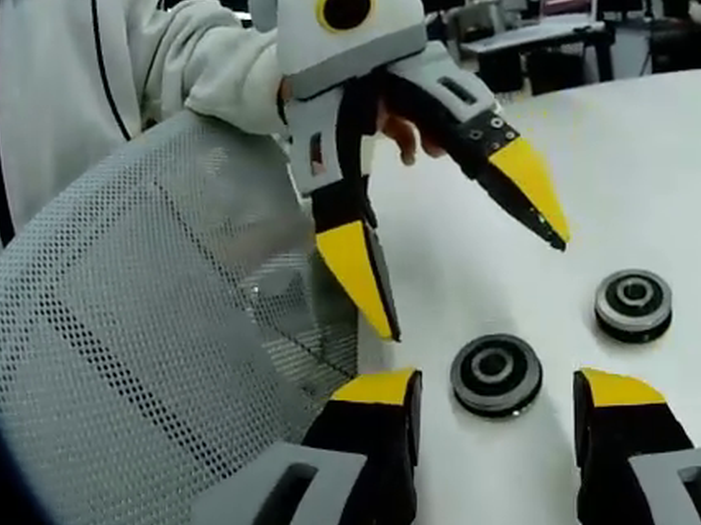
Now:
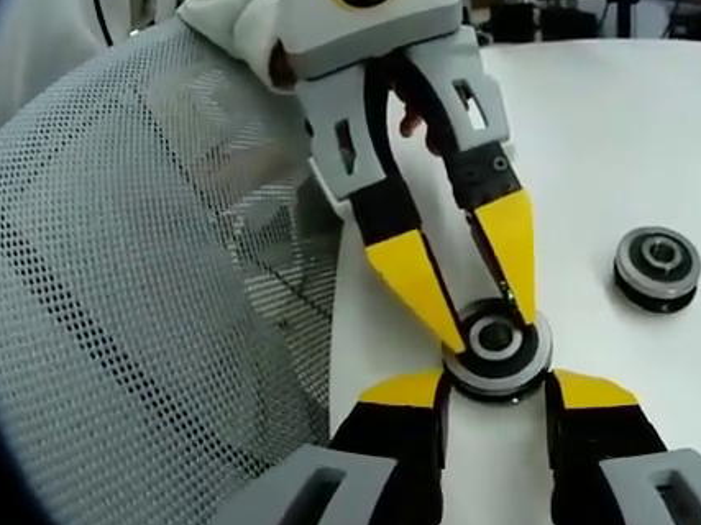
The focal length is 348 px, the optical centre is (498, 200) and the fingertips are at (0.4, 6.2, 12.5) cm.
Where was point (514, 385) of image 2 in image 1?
[512, 400]
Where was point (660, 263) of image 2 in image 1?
[634, 301]
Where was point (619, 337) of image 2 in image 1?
[604, 366]
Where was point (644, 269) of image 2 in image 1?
[620, 309]
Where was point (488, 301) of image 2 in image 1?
[484, 337]
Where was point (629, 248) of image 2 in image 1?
[606, 292]
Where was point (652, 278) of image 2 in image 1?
[628, 315]
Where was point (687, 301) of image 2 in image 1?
[664, 328]
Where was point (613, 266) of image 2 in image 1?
[593, 309]
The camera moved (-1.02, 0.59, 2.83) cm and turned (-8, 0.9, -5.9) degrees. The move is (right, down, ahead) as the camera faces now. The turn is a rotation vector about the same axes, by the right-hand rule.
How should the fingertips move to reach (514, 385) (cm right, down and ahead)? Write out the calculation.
In image 1: (512, 400)
Lens distortion: too large to triangulate
Estimated depth ~ 10.8 cm
Right of the camera ~ 0.5 cm
Down from the camera ~ 6.4 cm
From the fingertips = (right, down, depth) - fingertips = (0.5, 6.4, 10.8) - (0.4, 6.2, 12.5) = (0.1, 0.2, -1.7) cm
Between the fingers? yes
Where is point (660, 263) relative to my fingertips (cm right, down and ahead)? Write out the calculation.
In image 1: (634, 301)
Lens distortion: too large to triangulate
Estimated depth ~ 14.0 cm
Right of the camera ~ 7.1 cm
Down from the camera ~ 2.8 cm
From the fingertips = (right, down, depth) - fingertips = (7.1, 2.8, 14.0) - (0.4, 6.2, 12.5) = (6.7, -3.4, 1.5) cm
Between the fingers? no
